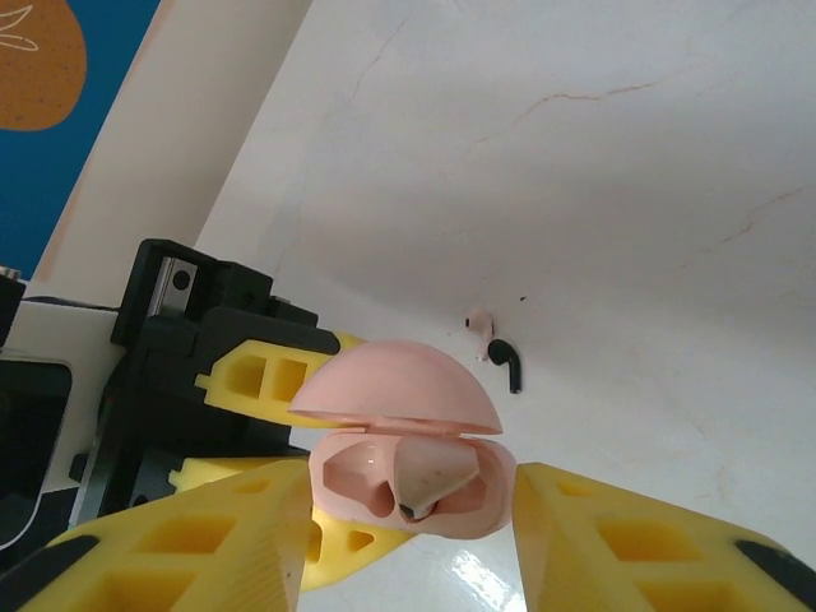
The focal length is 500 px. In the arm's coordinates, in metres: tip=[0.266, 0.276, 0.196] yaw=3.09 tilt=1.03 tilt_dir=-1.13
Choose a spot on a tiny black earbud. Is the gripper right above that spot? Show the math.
Tiny black earbud: at (502, 353)
Where the gripper would land: (412, 485)
Gap right in the picture ≈ -0.068 m, ignoring height (the point only appears right of the landing spot because of the viewpoint)
Gap up in the picture ≈ 0.082 m
Picture right, in the arm's axes = (cos(yaw), sin(yaw)) = (cos(3.09), sin(3.09)) = (-0.999, 0.052)
Picture up, in the arm's axes = (-sin(yaw), cos(yaw)) = (-0.052, -0.999)
Move = gap right × picture right + gap up × picture up = -0.068 × (-0.999, 0.052) + 0.082 × (-0.052, -0.999) = (0.064, -0.085) m
Target = tip + move = (0.266, 0.276) + (0.064, -0.085) = (0.330, 0.191) m
Length of the move = √(0.064² + (-0.085)²) = 0.106 m
Lined up (within 0.02 m)? 0.106 ≥ 0.02, so no
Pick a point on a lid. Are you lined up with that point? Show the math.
Lid: at (386, 383)
Where the gripper would land: (412, 485)
Gap right in the picture ≈ -0.002 m
Gap up in the picture ≈ 0.019 m
Picture right, in the arm's axes = (cos(yaw), sin(yaw)) = (cos(3.09), sin(3.09)) = (-0.999, 0.052)
Picture up, in the arm's axes = (-sin(yaw), cos(yaw)) = (-0.052, -0.999)
Move = gap right × picture right + gap up × picture up = -0.002 × (-0.999, 0.052) + 0.019 × (-0.052, -0.999) = (0.001, -0.019) m
Target = tip + move = (0.266, 0.276) + (0.001, -0.019) = (0.267, 0.257) m
Length of the move = √(0.001² + (-0.019)²) = 0.019 m
Lined up (within 0.02 m)? 0.019 < 0.02, so yes
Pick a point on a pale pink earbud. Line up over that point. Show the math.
Pale pink earbud: at (480, 321)
Where the gripper would land: (412, 485)
Gap right in the picture ≈ -0.083 m, ignoring height (the point only appears right of the landing spot because of the viewpoint)
Gap up in the picture ≈ 0.105 m
Picture right, in the arm's axes = (cos(yaw), sin(yaw)) = (cos(3.09), sin(3.09)) = (-0.999, 0.052)
Picture up, in the arm's axes = (-sin(yaw), cos(yaw)) = (-0.052, -0.999)
Move = gap right × picture right + gap up × picture up = -0.083 × (-0.999, 0.052) + 0.105 × (-0.052, -0.999) = (0.077, -0.109) m
Target = tip + move = (0.266, 0.276) + (0.077, -0.109) = (0.343, 0.167) m
Length of the move = √(0.077² + (-0.109)²) = 0.133 m
Lined up to begin with (within 0.02 m)? 0.133 ≥ 0.02, so no
